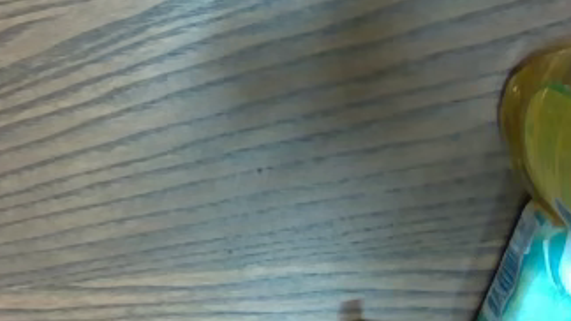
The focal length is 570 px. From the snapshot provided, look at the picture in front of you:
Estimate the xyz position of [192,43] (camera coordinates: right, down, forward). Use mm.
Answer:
(-36, -46, 219)

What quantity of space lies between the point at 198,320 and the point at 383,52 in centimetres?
14.3

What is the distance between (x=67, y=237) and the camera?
0.827 feet

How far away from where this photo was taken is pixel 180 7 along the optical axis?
215 millimetres

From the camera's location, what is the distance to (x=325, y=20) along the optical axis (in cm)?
21.3

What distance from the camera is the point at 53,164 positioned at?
0.791 feet

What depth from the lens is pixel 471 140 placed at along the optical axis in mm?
223

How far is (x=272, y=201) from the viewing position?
238mm

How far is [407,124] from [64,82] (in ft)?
0.456

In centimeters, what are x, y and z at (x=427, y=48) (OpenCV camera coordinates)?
(5.1, -4.1, 21.4)

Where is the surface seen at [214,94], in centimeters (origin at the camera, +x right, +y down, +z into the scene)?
(-2.9, -2.6, 22.5)

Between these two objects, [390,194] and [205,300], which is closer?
[390,194]

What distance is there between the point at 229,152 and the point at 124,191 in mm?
51

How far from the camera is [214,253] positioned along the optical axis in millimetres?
248

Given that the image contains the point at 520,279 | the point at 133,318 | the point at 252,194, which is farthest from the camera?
the point at 133,318

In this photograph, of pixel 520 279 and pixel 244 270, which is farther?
pixel 244 270

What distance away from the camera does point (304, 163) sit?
0.759 feet

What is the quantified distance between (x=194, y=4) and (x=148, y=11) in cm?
1.9

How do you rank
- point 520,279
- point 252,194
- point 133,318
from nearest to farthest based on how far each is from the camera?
point 520,279 < point 252,194 < point 133,318

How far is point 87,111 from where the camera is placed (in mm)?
232

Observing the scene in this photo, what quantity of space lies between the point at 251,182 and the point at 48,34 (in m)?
0.103

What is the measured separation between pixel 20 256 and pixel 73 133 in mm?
70

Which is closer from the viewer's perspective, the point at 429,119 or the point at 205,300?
the point at 429,119
